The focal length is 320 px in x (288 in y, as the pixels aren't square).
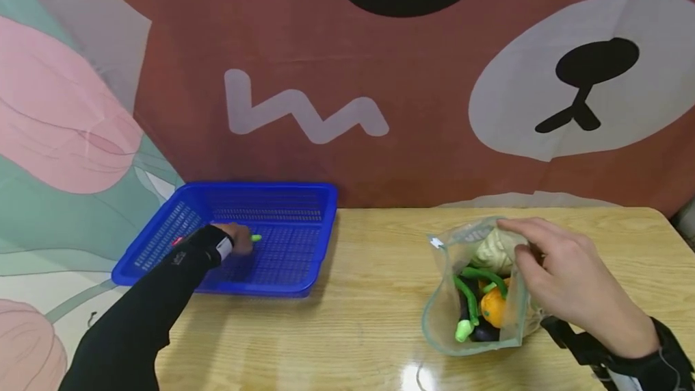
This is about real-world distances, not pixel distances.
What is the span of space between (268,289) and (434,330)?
27.3 cm

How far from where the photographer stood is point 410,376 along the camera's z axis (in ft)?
1.519

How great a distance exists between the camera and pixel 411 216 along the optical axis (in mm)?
718

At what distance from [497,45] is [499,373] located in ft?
1.684

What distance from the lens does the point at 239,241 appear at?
57.7 centimetres

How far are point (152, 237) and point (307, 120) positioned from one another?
1.266 ft

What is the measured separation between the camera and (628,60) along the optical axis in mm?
427

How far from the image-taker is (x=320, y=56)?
45.6 centimetres

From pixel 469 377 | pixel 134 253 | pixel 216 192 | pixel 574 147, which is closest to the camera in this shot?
pixel 469 377

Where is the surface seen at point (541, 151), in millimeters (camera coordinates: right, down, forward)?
(342, -86, 550)

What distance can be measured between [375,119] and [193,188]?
426 millimetres

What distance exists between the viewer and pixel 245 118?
1.942 feet

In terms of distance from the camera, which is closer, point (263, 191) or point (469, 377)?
point (469, 377)

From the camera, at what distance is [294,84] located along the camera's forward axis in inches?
20.03

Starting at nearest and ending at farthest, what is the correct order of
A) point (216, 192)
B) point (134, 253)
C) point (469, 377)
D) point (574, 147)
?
point (469, 377), point (574, 147), point (134, 253), point (216, 192)

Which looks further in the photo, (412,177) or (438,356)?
(412,177)

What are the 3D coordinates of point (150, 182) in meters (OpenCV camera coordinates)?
(-0.376, -0.026, 0.652)

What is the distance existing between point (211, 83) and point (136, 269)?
376mm

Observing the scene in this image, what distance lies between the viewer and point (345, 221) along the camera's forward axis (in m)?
0.723

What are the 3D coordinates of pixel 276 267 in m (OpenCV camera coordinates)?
(-0.139, 0.158, 0.645)

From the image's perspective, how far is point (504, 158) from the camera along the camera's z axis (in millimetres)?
569

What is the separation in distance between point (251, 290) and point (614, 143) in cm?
67.5

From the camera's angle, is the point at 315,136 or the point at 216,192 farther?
the point at 216,192
